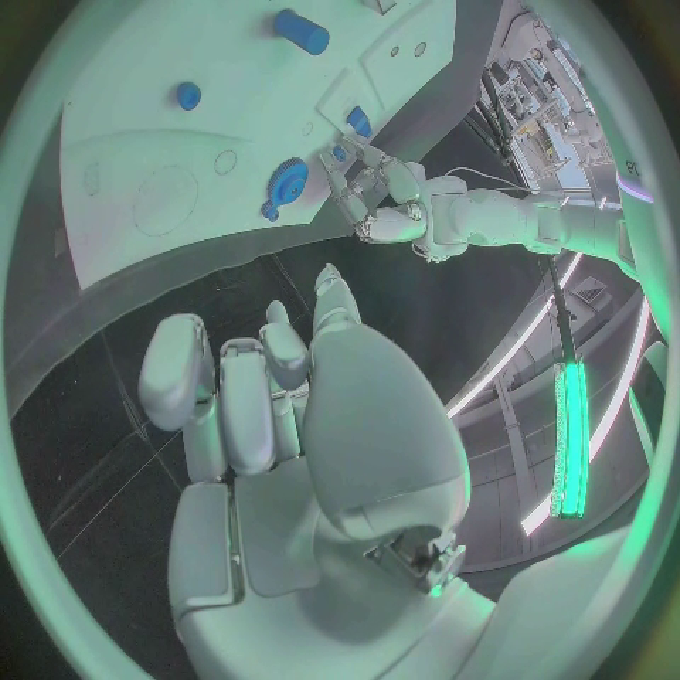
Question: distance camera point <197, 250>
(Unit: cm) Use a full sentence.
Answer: In this image, the depth of point <197, 250> is roughly 19.7 centimeters.

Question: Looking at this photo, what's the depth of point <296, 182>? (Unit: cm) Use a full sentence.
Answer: Point <296, 182> appears at a camera distance of 21.7 centimeters.

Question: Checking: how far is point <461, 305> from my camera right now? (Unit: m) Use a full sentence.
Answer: Point <461, 305> is at a depth of 0.897 meters.

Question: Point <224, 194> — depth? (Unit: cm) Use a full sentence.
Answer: The estimated depth of point <224, 194> from the camera is 16.8 centimeters.

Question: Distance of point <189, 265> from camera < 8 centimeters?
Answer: nope

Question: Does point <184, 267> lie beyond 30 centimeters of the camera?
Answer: nope

